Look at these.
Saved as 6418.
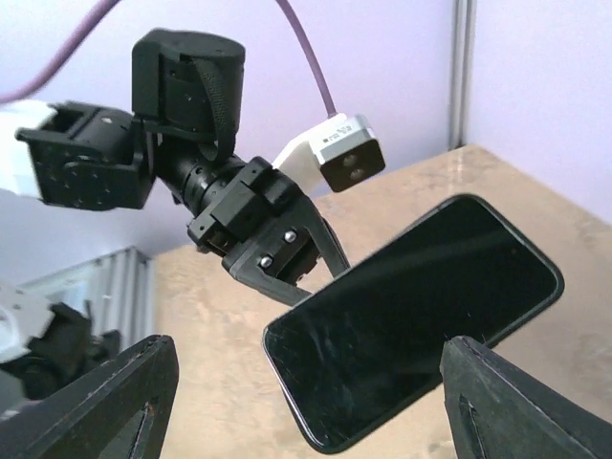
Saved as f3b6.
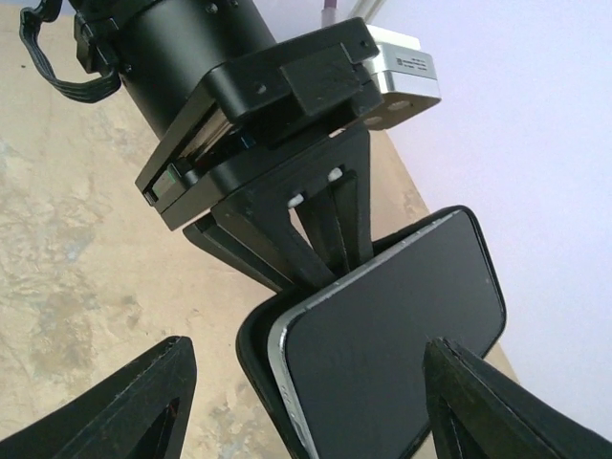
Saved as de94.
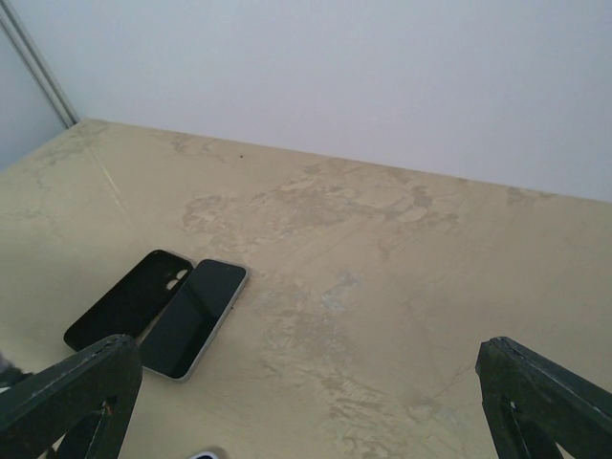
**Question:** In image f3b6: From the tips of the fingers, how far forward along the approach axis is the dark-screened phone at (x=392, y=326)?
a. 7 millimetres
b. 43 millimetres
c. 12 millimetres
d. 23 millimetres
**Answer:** b

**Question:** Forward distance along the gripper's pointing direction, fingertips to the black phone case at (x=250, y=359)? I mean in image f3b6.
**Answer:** 19 millimetres

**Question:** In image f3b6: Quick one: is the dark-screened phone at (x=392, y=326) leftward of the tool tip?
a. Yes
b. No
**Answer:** b

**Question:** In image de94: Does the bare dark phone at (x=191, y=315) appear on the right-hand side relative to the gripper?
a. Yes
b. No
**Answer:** b

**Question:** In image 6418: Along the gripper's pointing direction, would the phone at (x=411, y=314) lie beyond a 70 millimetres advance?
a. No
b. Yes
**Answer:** b

